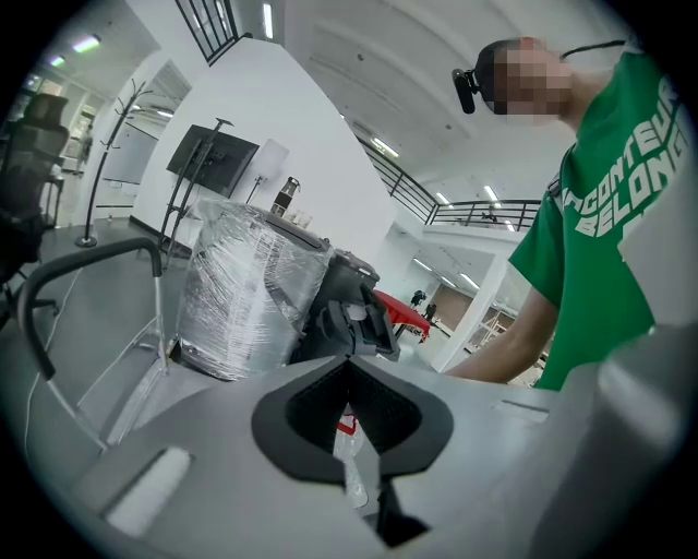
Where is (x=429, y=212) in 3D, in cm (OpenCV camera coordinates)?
(252.0, -208.0, 463.1)

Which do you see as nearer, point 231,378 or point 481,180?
point 231,378

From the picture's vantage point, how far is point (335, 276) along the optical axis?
5.369 feet

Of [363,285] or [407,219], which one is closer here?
[363,285]

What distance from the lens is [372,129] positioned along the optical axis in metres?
5.428

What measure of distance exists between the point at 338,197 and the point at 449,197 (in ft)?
24.367

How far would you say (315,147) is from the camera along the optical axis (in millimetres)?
1847

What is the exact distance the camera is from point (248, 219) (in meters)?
0.607

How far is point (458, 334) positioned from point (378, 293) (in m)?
1.627

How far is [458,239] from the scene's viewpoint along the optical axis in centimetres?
325.8

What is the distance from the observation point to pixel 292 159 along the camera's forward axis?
1.819m

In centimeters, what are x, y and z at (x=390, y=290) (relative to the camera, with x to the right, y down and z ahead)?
(162.5, 43.9, 610.6)

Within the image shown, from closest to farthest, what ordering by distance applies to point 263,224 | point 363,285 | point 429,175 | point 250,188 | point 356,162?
point 263,224 → point 363,285 → point 250,188 → point 356,162 → point 429,175

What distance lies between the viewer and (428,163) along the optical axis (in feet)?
18.496

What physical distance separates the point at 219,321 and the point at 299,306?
39.8cm

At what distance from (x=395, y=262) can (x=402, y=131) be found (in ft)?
16.507

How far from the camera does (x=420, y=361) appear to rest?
2.736 meters
